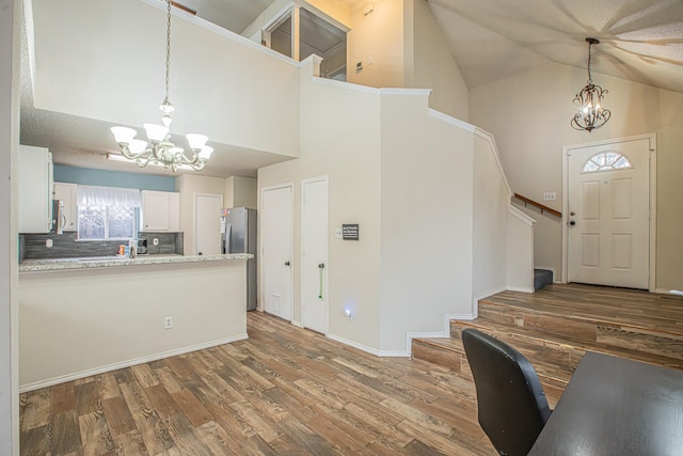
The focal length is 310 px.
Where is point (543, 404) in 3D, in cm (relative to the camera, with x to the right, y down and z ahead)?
(79, 69, 122)

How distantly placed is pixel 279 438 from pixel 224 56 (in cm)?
408

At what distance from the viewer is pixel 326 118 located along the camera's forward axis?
13.7 feet

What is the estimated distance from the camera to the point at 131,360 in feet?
10.7

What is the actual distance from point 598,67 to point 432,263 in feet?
12.2

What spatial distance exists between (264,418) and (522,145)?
17.8 ft

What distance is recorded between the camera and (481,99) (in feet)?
18.9

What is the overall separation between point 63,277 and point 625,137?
695 centimetres

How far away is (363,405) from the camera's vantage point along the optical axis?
8.39 ft

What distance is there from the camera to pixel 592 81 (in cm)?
453

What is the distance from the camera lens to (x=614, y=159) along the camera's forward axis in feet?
14.6

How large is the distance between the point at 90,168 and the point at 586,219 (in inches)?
323

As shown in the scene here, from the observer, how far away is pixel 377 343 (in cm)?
354

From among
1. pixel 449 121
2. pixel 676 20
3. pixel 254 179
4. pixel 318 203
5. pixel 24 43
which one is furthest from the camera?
pixel 254 179

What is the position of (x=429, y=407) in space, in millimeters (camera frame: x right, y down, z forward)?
(714, 1455, 2516)

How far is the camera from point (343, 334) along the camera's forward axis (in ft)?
12.9

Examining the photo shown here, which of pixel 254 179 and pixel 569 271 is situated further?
pixel 254 179

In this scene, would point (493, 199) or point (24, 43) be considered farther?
point (493, 199)

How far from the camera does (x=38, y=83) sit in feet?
8.98

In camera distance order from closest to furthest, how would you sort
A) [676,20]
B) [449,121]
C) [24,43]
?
1. [24,43]
2. [676,20]
3. [449,121]

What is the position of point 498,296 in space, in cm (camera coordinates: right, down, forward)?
(201, 87, 397)

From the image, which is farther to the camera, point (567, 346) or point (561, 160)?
point (561, 160)

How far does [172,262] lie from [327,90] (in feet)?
9.48
